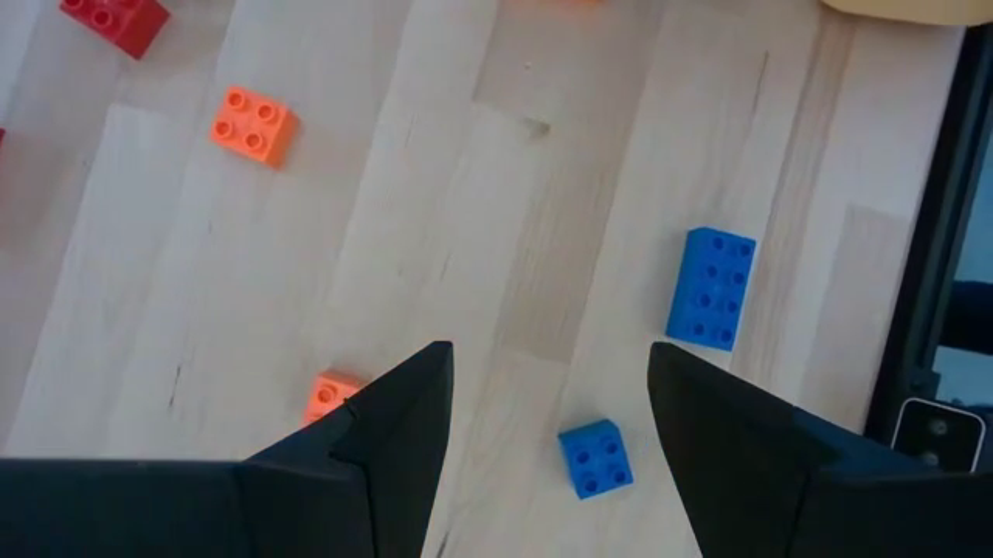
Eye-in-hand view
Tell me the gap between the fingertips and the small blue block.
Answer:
18.2 centimetres
